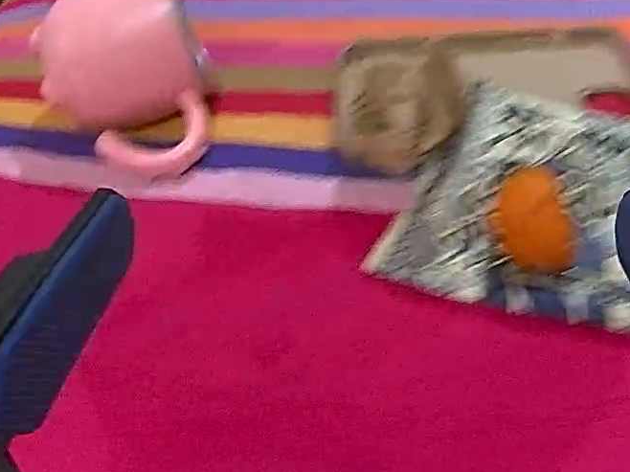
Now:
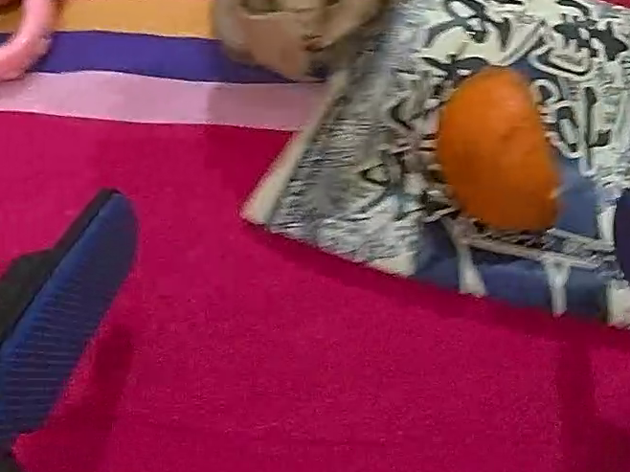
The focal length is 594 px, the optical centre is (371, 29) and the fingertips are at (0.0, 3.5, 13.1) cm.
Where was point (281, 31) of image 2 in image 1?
[393, 143]
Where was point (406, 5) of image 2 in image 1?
[471, 125]
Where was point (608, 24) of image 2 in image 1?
[614, 131]
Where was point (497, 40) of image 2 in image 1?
[535, 147]
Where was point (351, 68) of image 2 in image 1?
[436, 168]
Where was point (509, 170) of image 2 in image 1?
[537, 230]
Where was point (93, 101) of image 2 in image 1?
[244, 192]
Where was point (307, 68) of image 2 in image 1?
[408, 168]
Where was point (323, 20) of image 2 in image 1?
[419, 136]
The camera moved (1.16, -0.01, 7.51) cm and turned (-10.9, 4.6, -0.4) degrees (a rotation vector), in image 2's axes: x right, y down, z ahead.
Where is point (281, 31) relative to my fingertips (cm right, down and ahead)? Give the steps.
Same point in image 1: (393, 143)
Lens distortion: small
Corrected for the turn = (393, 143) rotated by (10.9, -4.6, 0.4) degrees = (345, 29)
Disparity in x = 345 - 281 = 64 px
Pixels from centre = 345 - 371 = -26 px
Depth = (focal length × move right - pixels from centre × move ahead) / disparity = (594 × 1.16 - (-26) × 7.51) / 64 = (689.04 - (-195.26)) / 64 = 884.3 / 64 = 13.8 cm
Right of the camera = (x - centre x) × depth / focal length = (281 - 371) × 13.8 / 594 = -2.1 cm
Down from the camera = (y - centre y) × depth / focal length = (31 - 29) × 13.8 / 594 = 0.0 cm
From the fingertips = (right, down, depth) - fingertips = (-2.1, 0.0, 13.8) - (0.0, 3.5, 13.1) = (-2.1, -3.5, 0.7) cm
Between the fingers? no
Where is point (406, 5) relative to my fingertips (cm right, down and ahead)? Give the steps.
Same point in image 1: (471, 125)
Lens distortion: too large to triangulate
Estimated depth ≈ 16.8 cm
Right of the camera = (x - centre x) × depth / focal length = (406 - 371) × 16.8 / 594 = 1.0 cm
Down from the camera = (y - centre y) × depth / focal length = (5 - 29) × 16.8 / 594 = -0.7 cm
From the fingertips = (right, down, depth) - fingertips = (1.0, -0.7, 16.8) - (0.0, 3.5, 13.1) = (1.0, -4.2, 3.7) cm
Between the fingers? no
